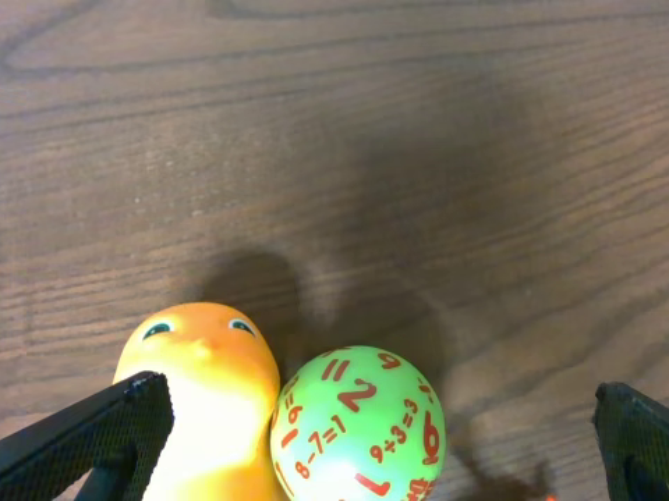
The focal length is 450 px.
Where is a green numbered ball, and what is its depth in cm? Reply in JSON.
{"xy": [357, 418], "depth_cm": 14.7}
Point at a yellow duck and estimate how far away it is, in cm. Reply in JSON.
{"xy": [198, 343], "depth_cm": 15.6}
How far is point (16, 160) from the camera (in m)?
0.240
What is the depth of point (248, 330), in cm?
17.3
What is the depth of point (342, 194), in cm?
23.4
